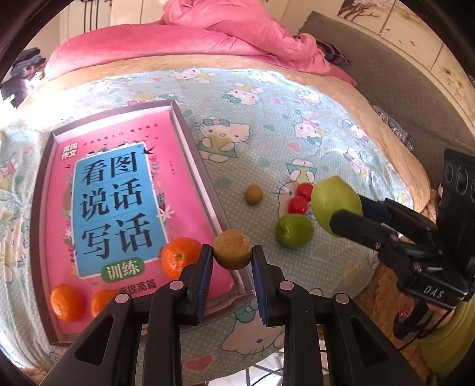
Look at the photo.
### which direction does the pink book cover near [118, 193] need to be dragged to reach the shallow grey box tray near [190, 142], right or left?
Right

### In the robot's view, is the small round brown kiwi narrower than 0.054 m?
Yes

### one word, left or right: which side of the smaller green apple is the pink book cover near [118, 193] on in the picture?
Left

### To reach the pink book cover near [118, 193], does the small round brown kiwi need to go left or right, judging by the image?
Left

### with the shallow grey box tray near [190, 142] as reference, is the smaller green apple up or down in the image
Down

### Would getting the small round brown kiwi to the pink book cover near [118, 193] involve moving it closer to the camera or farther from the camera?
Farther

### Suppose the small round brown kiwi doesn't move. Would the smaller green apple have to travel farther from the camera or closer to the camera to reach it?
Closer

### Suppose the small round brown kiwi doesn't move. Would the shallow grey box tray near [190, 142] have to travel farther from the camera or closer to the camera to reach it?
Closer

